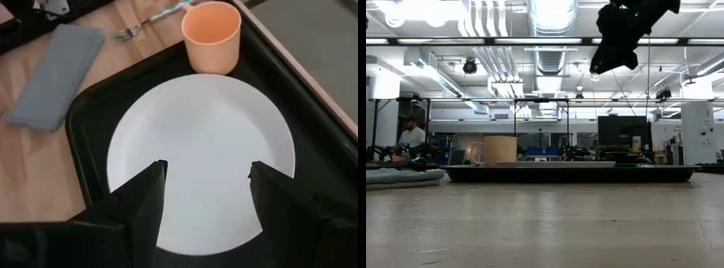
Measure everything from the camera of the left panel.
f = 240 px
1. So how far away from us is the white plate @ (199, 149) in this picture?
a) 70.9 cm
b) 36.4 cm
b)
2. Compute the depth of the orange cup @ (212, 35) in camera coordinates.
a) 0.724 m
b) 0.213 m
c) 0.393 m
c)
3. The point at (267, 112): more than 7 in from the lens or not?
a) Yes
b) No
a)
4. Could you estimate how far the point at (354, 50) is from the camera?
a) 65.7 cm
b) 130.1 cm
b)
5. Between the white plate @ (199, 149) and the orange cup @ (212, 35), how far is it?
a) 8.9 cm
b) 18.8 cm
b)
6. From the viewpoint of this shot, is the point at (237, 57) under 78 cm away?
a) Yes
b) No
a)
